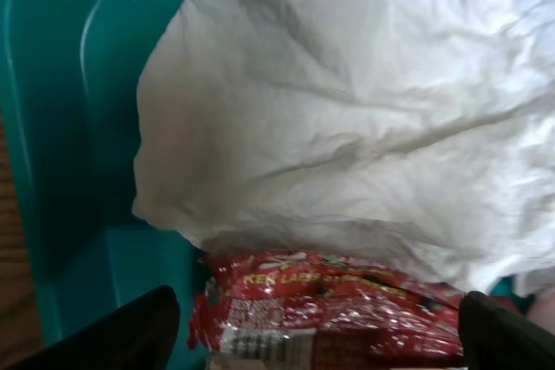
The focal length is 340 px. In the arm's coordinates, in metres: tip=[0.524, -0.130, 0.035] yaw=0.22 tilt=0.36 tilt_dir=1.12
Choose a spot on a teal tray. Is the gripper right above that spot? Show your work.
Teal tray: at (71, 46)
Going straight down, the gripper lands at: (309, 282)
Offset right in the image ~ -0.069 m
Offset up in the image ~ 0.073 m
Image right, in the arm's axes = (cos(yaw), sin(yaw)) = (cos(0.22), sin(0.22)) = (0.976, 0.218)
Image up, in the arm's axes = (-sin(yaw), cos(yaw)) = (-0.218, 0.976)
Move = offset right * image right + offset up * image up = -0.069 * (0.976, 0.218) + 0.073 * (-0.218, 0.976) = (-0.083, 0.056) m
Goal = tip + move = (0.524, -0.130) + (-0.083, 0.056) = (0.441, -0.074) m
Distance to move = sqrt((-0.083)**2 + 0.056**2) = 0.100 m
Lined up (within 0.02 m)? 0.100 >= 0.02, so no
